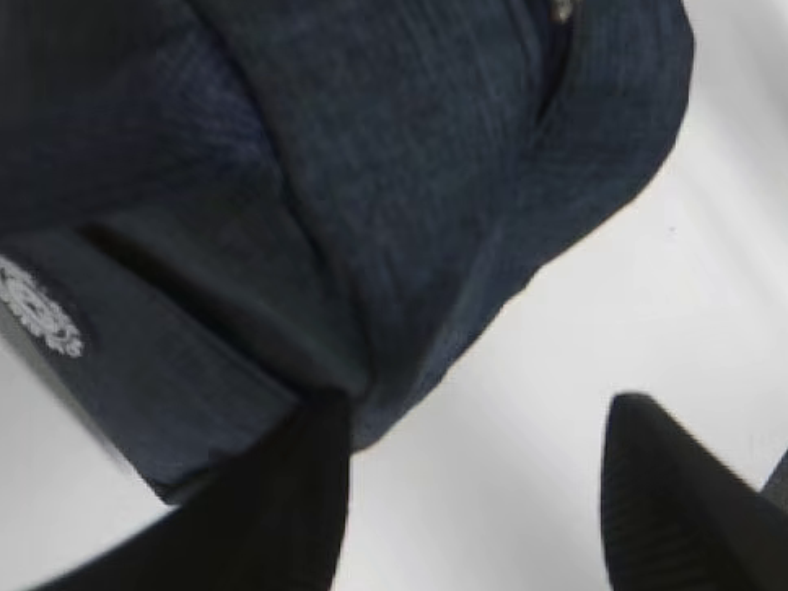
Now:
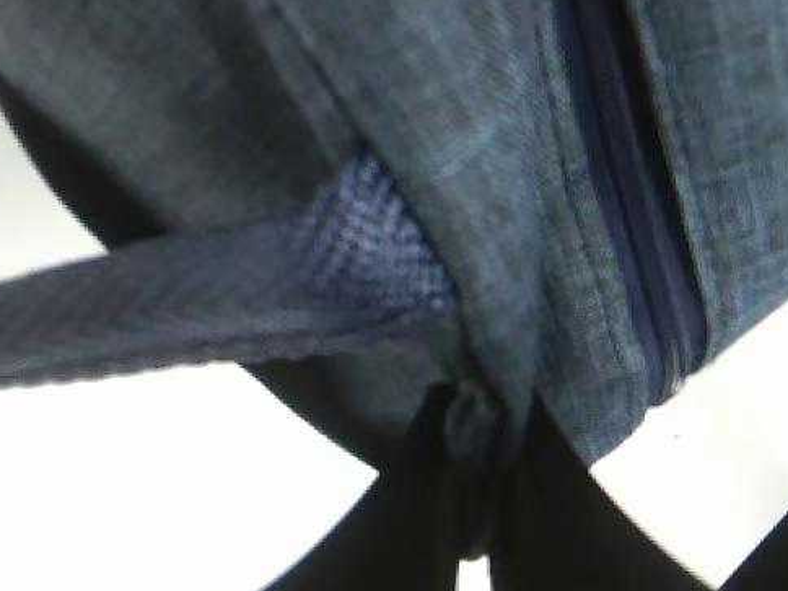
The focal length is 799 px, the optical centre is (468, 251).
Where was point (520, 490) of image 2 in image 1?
on the gripper
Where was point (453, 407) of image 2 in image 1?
on the gripper
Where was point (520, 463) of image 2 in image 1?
on the gripper
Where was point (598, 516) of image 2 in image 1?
on the gripper
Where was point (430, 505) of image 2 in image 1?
on the gripper
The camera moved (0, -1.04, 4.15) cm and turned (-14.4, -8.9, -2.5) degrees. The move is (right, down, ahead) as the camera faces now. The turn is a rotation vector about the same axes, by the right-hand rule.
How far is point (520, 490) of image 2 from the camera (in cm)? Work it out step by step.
Same point in image 1: it moves with the camera, so can't triangulate
Depth by eye ~ 8.8 cm
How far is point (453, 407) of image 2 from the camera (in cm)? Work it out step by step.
Same point in image 1: it moves with the camera, so can't triangulate
Depth by eye ~ 10.8 cm
